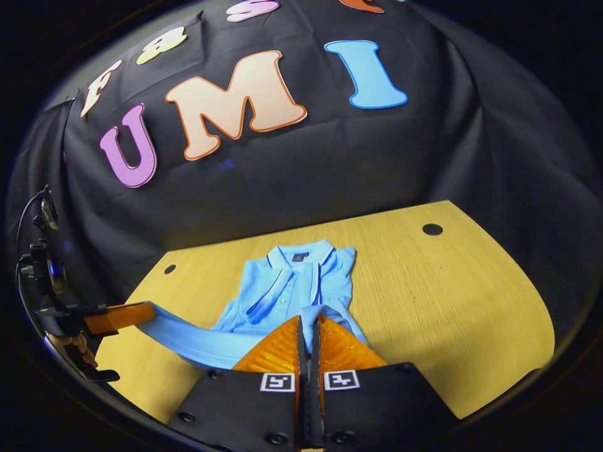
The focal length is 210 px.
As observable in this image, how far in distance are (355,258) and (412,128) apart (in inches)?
17.25

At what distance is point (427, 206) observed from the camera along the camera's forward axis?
51.9 cm

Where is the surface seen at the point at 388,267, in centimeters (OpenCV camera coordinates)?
(17.5, 9.5, 36.8)

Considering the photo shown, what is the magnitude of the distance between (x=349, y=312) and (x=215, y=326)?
24.8 centimetres

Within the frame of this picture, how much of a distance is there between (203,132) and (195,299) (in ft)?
1.587

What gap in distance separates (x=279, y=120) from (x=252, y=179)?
19.5cm

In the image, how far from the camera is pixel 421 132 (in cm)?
44.1

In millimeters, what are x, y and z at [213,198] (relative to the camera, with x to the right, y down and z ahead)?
(-262, -95, 550)

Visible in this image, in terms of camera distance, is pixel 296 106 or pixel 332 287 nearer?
pixel 332 287

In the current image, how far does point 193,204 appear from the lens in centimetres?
55.7

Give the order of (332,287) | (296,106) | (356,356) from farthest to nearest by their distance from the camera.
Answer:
1. (296,106)
2. (332,287)
3. (356,356)

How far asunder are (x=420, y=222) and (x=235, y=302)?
0.494 m

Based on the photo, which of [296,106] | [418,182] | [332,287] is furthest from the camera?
[418,182]

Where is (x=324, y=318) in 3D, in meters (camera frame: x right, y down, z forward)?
(0.016, 0.075, 0.128)

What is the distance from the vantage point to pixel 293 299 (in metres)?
0.354

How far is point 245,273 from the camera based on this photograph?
43.5cm

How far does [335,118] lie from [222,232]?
509 mm

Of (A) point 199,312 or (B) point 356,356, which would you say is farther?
(A) point 199,312

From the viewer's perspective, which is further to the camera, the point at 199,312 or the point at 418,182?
the point at 418,182

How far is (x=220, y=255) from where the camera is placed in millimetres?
568

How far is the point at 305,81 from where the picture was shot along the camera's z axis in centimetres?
38.5

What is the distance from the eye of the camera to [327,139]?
18.36 inches

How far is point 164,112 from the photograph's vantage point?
378 millimetres
